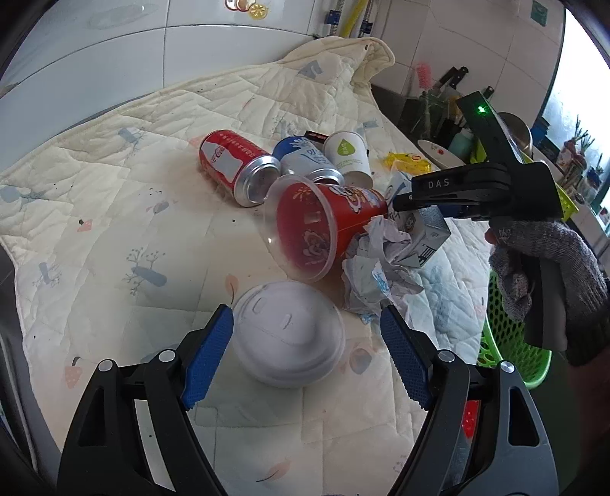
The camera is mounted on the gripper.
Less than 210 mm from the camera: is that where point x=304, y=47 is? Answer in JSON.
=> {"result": false}
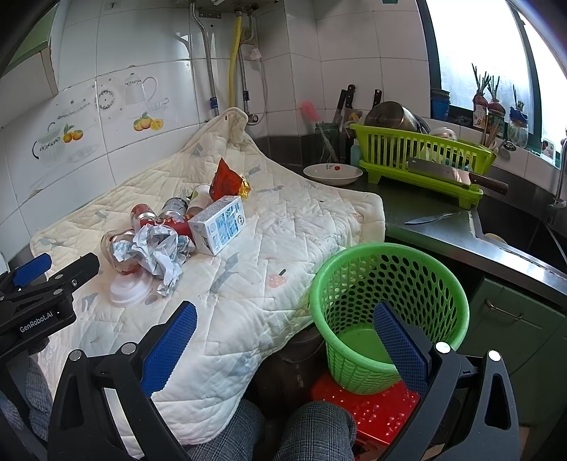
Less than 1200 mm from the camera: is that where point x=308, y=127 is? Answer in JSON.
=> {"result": true}
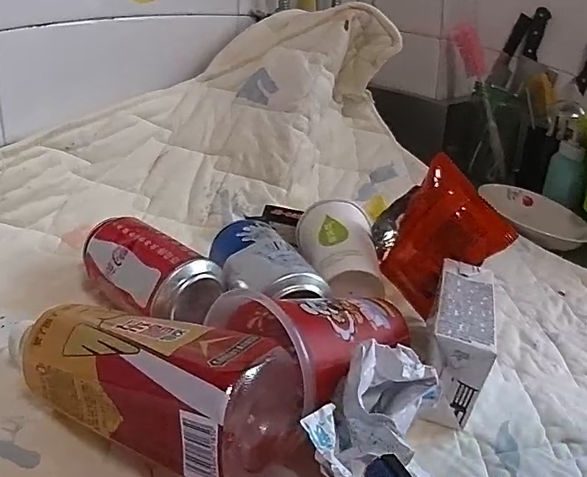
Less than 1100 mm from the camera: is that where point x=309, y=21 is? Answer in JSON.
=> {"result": true}
